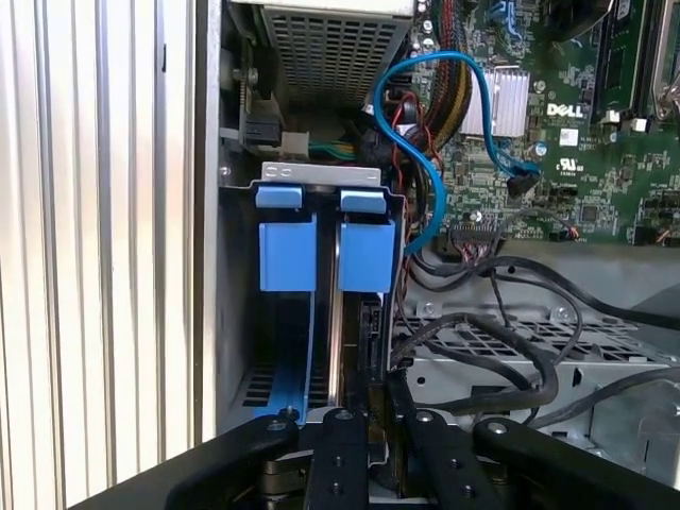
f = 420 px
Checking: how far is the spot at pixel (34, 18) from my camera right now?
27.8 centimetres
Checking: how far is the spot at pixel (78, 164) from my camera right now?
29.0 centimetres
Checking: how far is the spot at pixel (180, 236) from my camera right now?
30.3 centimetres
